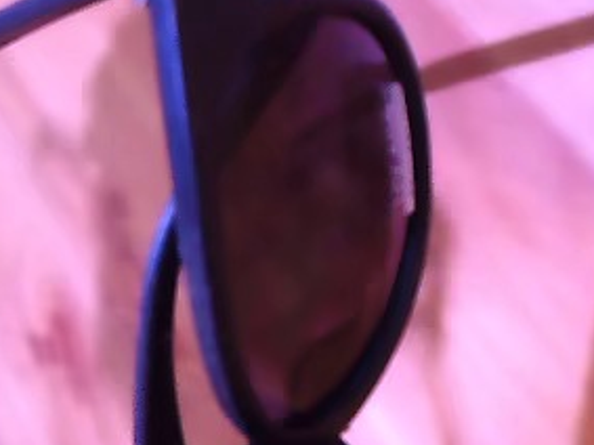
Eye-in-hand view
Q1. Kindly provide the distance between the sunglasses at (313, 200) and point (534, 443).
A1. ~95 mm

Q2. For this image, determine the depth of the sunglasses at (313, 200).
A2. ~125 mm

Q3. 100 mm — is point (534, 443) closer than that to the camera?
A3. no

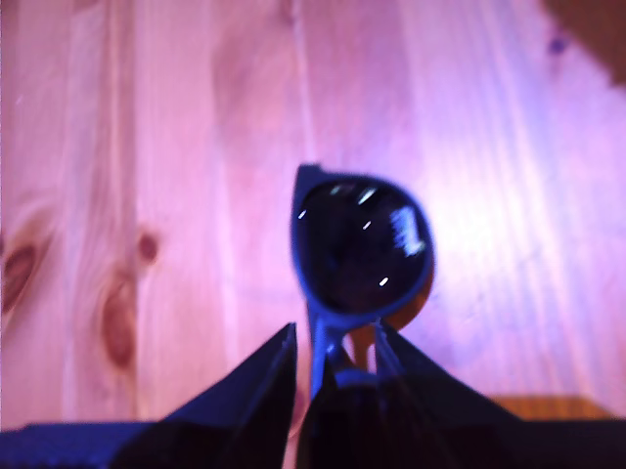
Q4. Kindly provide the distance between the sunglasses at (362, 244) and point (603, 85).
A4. ~99 mm

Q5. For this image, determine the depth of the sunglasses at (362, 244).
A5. ~158 mm

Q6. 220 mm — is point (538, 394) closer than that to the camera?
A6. yes

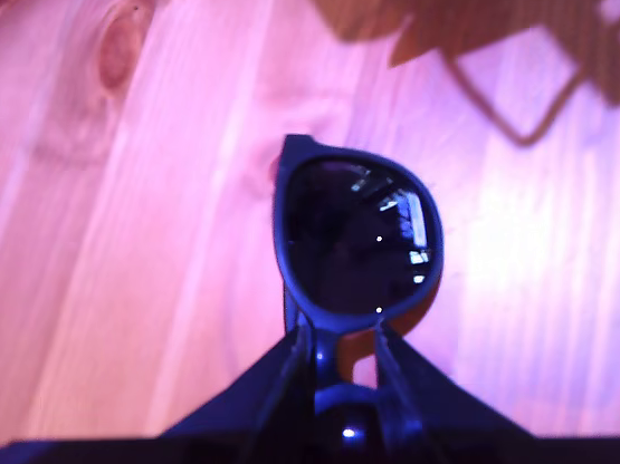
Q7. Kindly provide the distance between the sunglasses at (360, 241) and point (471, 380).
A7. ~52 mm

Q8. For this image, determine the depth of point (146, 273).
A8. ~182 mm

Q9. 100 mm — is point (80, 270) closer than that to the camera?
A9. no

